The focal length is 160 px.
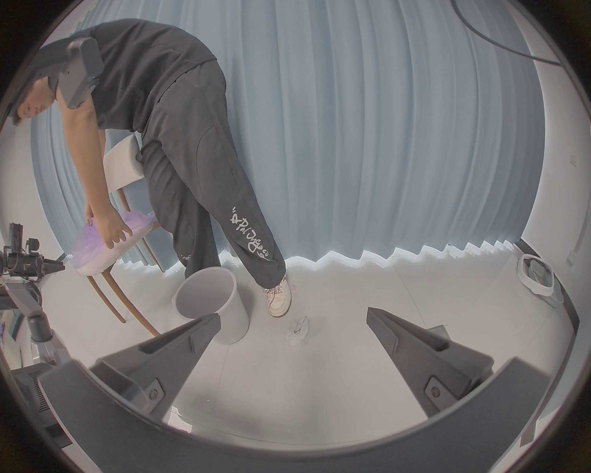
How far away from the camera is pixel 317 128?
48.3 cm

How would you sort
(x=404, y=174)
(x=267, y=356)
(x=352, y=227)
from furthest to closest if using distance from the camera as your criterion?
(x=352, y=227) → (x=404, y=174) → (x=267, y=356)

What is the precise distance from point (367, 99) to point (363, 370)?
36.10 inches

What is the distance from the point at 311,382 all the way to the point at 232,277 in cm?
43.5

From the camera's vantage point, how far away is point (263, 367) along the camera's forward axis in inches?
17.83

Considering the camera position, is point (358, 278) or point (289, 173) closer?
point (289, 173)

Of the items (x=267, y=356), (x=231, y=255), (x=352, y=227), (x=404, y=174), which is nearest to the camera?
(x=267, y=356)

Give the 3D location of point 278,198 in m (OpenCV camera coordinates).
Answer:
(-0.073, -0.171, 0.677)

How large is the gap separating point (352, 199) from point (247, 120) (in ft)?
1.754

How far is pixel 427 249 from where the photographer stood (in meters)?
0.874

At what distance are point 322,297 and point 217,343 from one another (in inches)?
19.44

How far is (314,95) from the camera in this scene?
416 mm

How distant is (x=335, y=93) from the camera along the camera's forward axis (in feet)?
1.481

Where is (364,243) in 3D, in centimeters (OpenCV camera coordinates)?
(34.9, 2.7, 77.4)

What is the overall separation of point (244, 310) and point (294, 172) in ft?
1.944

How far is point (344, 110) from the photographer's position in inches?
19.02

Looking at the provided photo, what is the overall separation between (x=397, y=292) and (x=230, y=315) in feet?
2.384

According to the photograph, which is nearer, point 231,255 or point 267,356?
point 267,356

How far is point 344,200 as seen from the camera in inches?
27.61

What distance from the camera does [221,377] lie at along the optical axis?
41.7cm

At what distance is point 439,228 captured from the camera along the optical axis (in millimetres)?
735

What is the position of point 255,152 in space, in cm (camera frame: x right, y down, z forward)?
(-14.8, -31.7, 54.0)

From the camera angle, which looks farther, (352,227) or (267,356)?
(352,227)
